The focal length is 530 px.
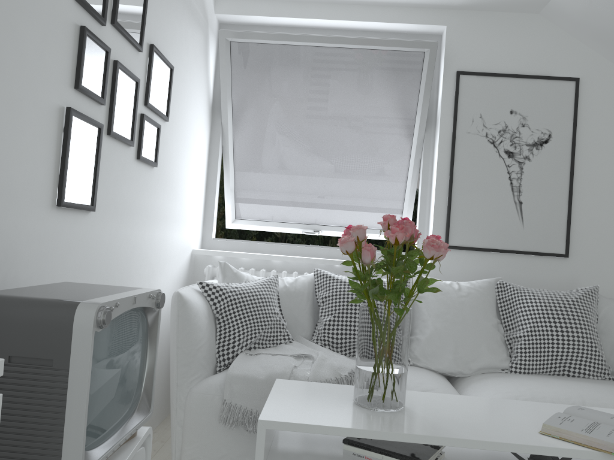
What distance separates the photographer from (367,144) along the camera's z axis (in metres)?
3.44

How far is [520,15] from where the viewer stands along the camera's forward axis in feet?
10.5

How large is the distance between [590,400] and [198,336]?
5.41ft

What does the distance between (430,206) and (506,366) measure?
112 centimetres

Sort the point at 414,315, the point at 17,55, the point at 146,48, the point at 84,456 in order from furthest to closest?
1. the point at 414,315
2. the point at 146,48
3. the point at 17,55
4. the point at 84,456

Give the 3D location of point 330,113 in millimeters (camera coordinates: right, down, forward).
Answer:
(150, -738, 3364)

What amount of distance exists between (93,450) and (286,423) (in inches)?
20.0

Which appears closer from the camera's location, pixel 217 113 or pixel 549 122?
pixel 549 122

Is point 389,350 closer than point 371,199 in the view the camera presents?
Yes

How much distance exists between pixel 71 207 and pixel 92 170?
187mm

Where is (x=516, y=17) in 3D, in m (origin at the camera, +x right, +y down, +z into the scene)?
(1.26, -1.28, 3.20)

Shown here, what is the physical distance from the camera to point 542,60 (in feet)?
10.4

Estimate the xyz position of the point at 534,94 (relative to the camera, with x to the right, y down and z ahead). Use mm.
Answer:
(1357, -807, 3172)

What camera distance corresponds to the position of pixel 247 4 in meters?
3.29

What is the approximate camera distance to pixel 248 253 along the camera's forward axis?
3278mm

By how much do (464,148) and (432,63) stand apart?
21.3 inches

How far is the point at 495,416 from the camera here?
1.64 m

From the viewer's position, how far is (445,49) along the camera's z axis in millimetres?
3219

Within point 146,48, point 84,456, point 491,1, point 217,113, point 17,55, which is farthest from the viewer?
point 217,113

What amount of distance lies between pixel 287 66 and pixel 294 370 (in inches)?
75.1

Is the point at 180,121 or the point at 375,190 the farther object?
the point at 375,190

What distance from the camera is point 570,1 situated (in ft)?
9.59

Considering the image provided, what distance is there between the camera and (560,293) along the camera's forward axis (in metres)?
2.72
